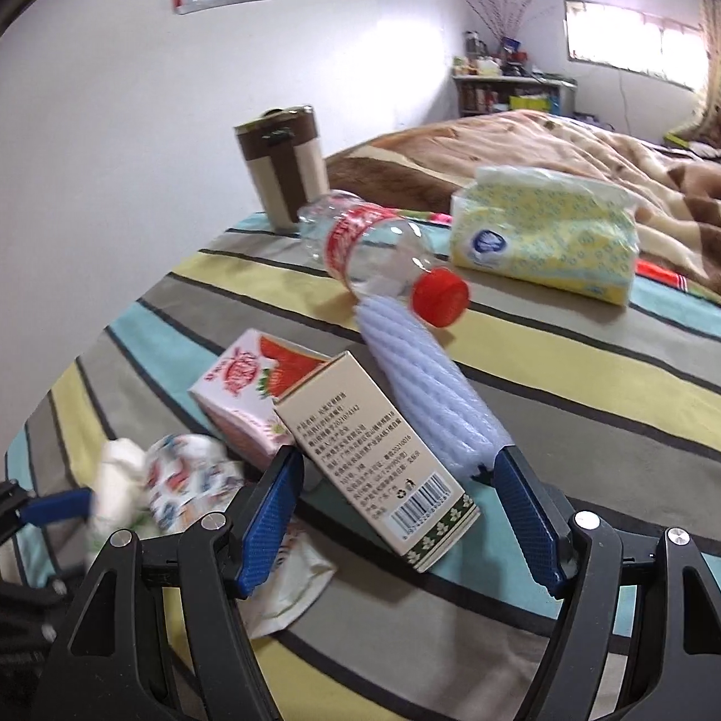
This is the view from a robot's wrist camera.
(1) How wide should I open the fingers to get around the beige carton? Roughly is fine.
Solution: approximately 30 mm
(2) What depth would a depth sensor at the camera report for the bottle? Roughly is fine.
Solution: approximately 189 mm
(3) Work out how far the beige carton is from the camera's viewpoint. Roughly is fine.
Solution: approximately 102 mm
